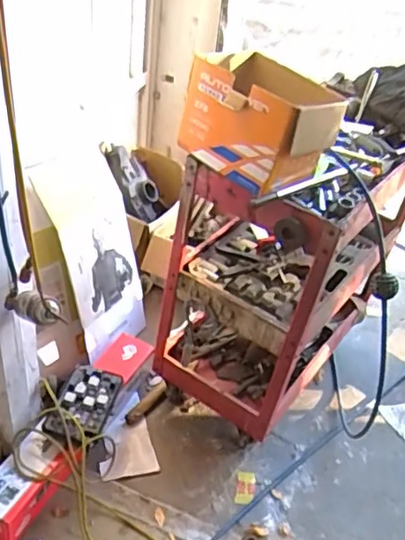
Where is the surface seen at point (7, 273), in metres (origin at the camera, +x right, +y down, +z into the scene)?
(-0.383, 0.006, 1.170)

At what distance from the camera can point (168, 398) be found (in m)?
1.814

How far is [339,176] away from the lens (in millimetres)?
1399

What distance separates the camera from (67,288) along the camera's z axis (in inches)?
68.75

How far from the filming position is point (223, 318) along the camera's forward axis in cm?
147.7

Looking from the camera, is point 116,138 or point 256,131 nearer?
point 256,131

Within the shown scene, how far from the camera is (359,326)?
2157mm

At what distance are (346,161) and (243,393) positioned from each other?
702 millimetres

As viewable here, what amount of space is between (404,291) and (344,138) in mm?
979

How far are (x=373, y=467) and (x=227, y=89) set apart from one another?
1.154 m

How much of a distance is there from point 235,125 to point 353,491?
3.488 ft

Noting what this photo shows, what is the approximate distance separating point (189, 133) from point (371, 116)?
591 millimetres

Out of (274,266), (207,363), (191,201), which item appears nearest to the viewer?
(191,201)

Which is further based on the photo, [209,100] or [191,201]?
[191,201]

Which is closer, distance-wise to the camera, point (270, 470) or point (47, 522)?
point (47, 522)

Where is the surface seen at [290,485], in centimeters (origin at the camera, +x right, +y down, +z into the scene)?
(24.4, 59.7, 166.0)

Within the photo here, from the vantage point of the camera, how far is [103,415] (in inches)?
60.31

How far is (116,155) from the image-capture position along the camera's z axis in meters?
2.217

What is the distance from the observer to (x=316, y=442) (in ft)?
5.852

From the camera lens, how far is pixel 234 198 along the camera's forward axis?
1.315m

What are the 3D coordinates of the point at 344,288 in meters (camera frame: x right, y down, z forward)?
(0.374, 0.048, 1.600)

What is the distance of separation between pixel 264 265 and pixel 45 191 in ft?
2.106

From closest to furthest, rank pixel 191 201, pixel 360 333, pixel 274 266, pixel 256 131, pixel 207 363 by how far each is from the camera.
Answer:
1. pixel 256 131
2. pixel 191 201
3. pixel 274 266
4. pixel 207 363
5. pixel 360 333
